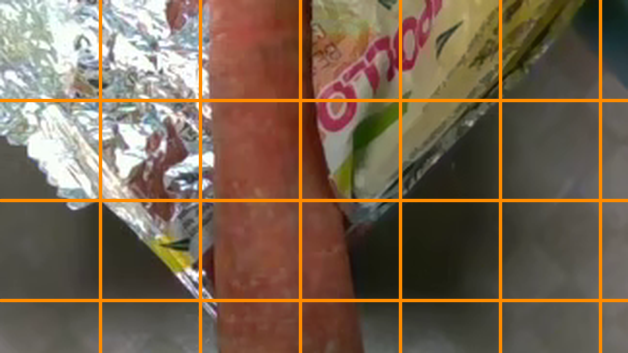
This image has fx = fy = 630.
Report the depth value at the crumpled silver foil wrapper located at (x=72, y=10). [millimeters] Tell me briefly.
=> The depth is 104 mm.
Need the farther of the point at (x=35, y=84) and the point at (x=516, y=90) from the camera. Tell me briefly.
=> I'd go with the point at (x=516, y=90).
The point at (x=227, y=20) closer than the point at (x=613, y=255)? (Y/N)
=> Y
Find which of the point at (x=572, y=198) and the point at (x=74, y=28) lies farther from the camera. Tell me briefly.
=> the point at (x=572, y=198)
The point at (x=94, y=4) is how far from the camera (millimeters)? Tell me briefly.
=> I'd estimate 105 mm.
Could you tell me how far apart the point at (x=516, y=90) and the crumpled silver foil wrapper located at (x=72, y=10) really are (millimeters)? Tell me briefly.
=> I'd say 82 mm.
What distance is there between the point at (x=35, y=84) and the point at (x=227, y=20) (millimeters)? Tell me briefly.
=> Roughly 35 mm.
